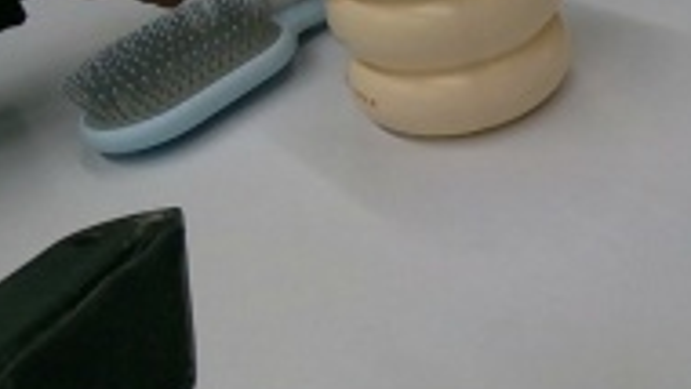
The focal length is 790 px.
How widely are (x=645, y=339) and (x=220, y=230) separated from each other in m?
0.175

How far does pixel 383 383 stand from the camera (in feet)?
0.803

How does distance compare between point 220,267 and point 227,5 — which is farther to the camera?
point 227,5

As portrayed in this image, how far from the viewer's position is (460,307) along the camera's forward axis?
0.852 feet

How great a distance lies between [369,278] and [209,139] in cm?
14.1

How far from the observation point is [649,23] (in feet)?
1.230

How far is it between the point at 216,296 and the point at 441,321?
0.287 ft

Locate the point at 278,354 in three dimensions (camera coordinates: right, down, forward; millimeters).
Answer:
(-20, 52, 267)

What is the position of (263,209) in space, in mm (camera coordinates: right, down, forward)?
(-32, 6, 335)

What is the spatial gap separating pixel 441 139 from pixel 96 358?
27.7 centimetres

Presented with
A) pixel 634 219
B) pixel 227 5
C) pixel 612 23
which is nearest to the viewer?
pixel 634 219

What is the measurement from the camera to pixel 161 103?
389mm

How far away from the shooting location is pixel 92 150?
1.352 feet

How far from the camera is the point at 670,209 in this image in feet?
0.878

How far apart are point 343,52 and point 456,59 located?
0.421 feet

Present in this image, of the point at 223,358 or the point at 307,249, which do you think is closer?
the point at 223,358

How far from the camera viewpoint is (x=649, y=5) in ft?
1.282

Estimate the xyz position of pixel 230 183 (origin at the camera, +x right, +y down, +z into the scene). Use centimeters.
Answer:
(-4.7, -0.5, 35.7)

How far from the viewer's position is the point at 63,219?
36.9 cm

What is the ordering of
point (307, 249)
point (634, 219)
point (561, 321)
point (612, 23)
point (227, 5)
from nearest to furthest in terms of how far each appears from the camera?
point (561, 321) < point (634, 219) < point (307, 249) < point (612, 23) < point (227, 5)

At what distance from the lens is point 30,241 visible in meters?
0.362

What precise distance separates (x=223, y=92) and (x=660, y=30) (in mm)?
214

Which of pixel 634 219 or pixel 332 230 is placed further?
pixel 332 230
